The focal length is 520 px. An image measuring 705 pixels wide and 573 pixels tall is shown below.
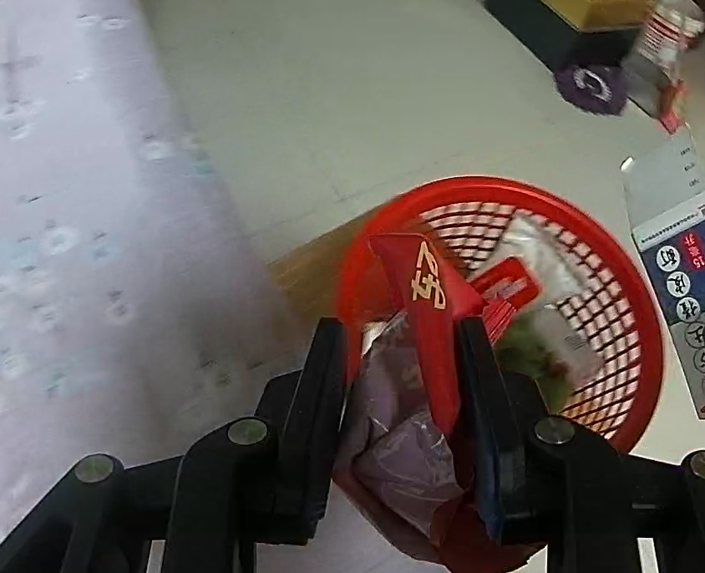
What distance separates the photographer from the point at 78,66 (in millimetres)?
376

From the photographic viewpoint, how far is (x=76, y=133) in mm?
341

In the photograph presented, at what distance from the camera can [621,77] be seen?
1686 millimetres

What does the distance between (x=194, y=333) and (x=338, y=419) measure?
20.0 cm

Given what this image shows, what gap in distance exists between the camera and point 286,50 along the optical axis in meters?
1.555

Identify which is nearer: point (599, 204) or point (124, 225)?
point (124, 225)

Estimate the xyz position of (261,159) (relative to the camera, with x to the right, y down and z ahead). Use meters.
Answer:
(-0.244, -0.330, 1.322)

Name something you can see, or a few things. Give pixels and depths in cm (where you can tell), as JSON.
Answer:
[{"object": "red plastic mesh basket", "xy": [622, 263]}, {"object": "crumpled red paper packet", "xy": [434, 321], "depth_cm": 10.6}]

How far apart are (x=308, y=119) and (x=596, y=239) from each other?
121.7 cm

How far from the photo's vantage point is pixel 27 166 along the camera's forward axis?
32.3cm

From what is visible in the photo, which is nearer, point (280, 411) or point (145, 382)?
point (280, 411)

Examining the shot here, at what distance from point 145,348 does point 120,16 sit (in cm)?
34.2

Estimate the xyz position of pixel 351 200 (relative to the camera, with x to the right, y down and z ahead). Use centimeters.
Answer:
(-0.4, -21.7, 129.6)

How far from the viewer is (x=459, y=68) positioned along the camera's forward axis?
1.620m

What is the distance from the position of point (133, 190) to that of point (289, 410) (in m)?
0.281

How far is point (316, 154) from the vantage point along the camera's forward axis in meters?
1.355

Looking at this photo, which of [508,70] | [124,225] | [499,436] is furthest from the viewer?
[508,70]

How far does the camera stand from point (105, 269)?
0.294 metres
